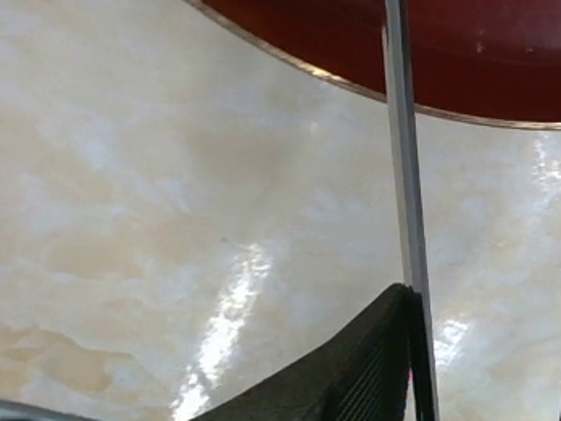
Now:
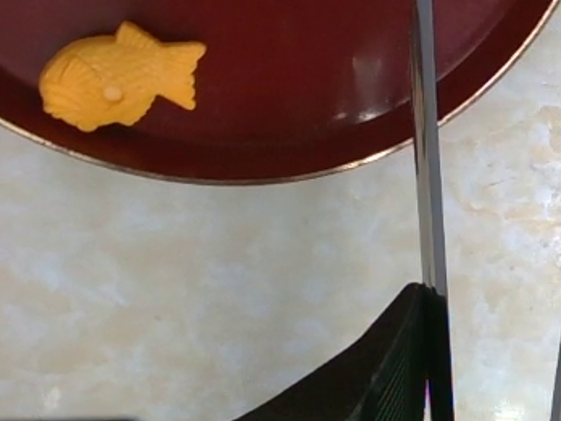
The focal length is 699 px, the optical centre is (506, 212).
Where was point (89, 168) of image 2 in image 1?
[193, 16]
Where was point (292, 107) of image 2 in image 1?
[513, 12]
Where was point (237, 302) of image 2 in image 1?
[336, 246]
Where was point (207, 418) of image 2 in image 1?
[248, 370]
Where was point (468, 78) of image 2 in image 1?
out of view
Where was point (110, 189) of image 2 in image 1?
[213, 54]
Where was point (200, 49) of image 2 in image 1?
out of view
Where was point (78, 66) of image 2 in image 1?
out of view
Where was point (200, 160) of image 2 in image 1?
[367, 56]
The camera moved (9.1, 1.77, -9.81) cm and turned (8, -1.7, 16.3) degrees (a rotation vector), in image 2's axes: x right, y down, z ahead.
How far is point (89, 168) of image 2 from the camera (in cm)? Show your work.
In image 1: (193, 16)
Lens distortion: small
Corrected for the turn = (193, 16) rotated by (-8, 1.7, -16.3) degrees = (196, 207)
Shift in x = 196 − 89 = 107 px
Pixels from centre = 196 − 506 = -310 px
Depth = (focal length × move right − pixels from centre × move ahead) ÷ shift = (699 × 9.1 − (-310) × (-9.81)) ÷ 107 = (6360.9 − 3041.1) ÷ 107 = 3319.8 ÷ 107 = 31.0 cm
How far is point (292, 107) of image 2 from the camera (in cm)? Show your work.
In image 1: (513, 12)
Lens distortion: small
Corrected for the turn = (513, 12) rotated by (-8, 1.7, -16.3) degrees = (492, 116)
Shift in x = 492 − 292 = 200 px
Pixels from centre = 492 − 506 = -14 px
Depth = (focal length × move right − pixels from centre × move ahead) ÷ shift = (699 × 9.1 − (-14) × (-9.81)) ÷ 200 = (6360.9 − 137.34) ÷ 200 = 6223.56 ÷ 200 = 31.1 cm
